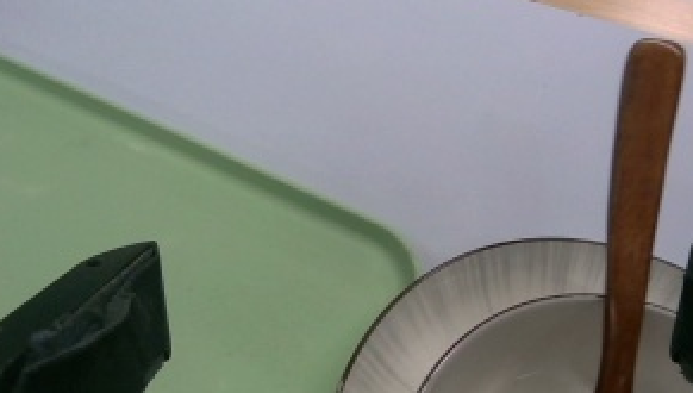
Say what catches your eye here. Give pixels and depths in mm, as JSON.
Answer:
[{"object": "spoon", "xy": [632, 239], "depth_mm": 141}, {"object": "striped plate", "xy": [429, 310], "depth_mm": 202}]

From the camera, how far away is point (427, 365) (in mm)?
199

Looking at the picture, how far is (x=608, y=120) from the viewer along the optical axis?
29.8 centimetres

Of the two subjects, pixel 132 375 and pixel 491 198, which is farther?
pixel 491 198

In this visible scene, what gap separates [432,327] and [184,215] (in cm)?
13.6

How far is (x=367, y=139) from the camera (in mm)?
295

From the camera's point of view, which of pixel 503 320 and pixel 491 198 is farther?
pixel 491 198

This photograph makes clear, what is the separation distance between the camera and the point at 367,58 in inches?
13.48

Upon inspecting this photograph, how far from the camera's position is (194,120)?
0.311m

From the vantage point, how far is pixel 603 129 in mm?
293

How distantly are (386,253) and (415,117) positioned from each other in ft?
0.326

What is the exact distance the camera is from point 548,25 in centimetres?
36.0

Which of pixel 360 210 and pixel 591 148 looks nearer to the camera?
pixel 360 210

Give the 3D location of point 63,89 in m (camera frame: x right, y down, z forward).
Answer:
(-0.167, -0.063, 0.318)

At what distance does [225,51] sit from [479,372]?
27.9 centimetres

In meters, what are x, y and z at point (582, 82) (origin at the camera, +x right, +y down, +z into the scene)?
(0.147, -0.071, 0.320)

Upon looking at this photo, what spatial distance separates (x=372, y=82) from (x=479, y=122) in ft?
0.237

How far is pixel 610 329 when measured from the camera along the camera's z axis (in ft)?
0.456
